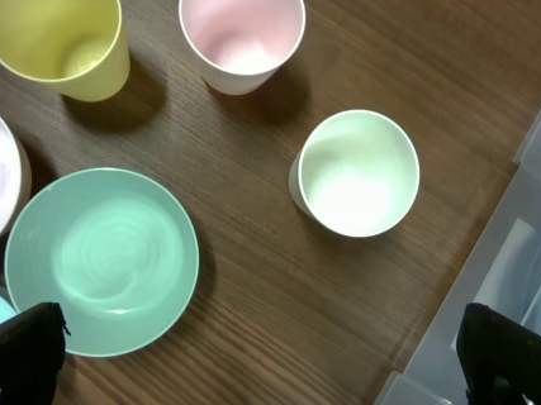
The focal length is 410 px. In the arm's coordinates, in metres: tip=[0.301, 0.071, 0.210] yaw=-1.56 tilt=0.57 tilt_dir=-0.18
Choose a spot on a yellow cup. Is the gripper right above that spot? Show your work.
Yellow cup: pixel (53, 32)
Where the gripper would land: (225, 250)
Error right in the picture ≈ -0.126 m
Error up in the picture ≈ 0.155 m
Picture right, in the arm's axes = (cos(yaw), sin(yaw)) = (cos(-1.56), sin(-1.56)) = (0.011, -1.000)
Picture up, in the arm's axes = (-sin(yaw), cos(yaw)) = (1.000, 0.011)
Move = error right × picture right + error up × picture up = -0.126 × (0.011, -1.000) + 0.155 × (1.000, 0.011) = (0.154, 0.128) m
Target = tip + move = (0.301, 0.071) + (0.154, 0.128) = (0.455, 0.199) m
Distance to move = √(0.154² + 0.128²) = 0.200 m
Lined up (within 0.02 m)? 0.200 ≥ 0.02, so no
